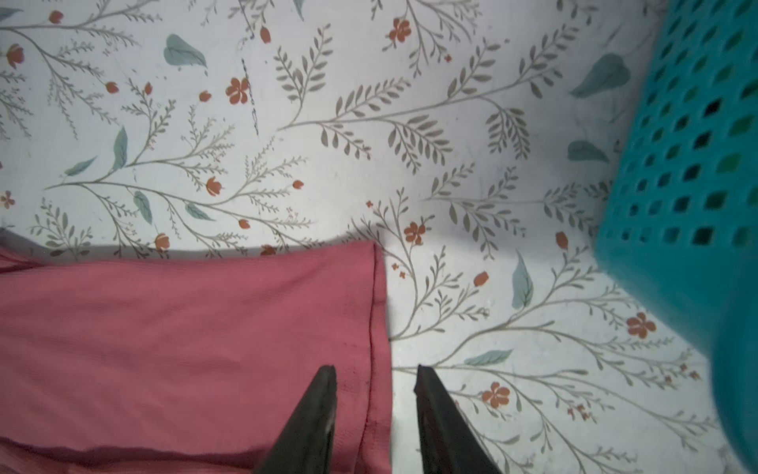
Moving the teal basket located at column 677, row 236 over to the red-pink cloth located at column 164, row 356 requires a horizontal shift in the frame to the left.
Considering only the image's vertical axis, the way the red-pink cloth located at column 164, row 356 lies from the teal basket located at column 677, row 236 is down.
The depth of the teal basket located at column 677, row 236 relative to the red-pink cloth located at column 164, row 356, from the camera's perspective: closer.
